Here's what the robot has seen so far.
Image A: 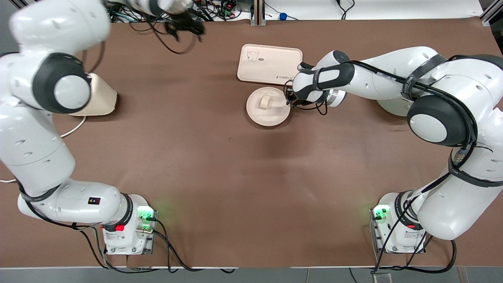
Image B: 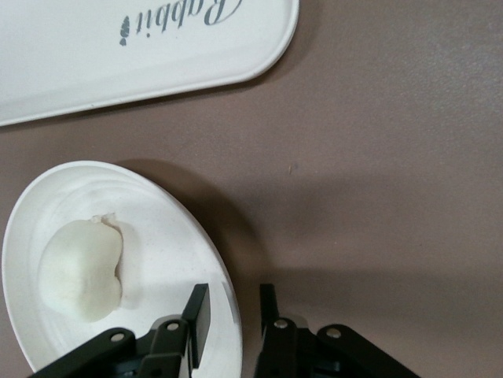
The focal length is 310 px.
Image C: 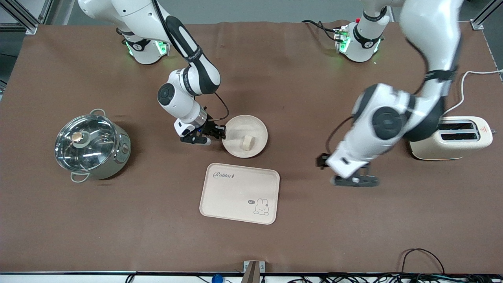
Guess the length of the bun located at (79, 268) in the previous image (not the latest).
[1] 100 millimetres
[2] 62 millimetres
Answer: 2
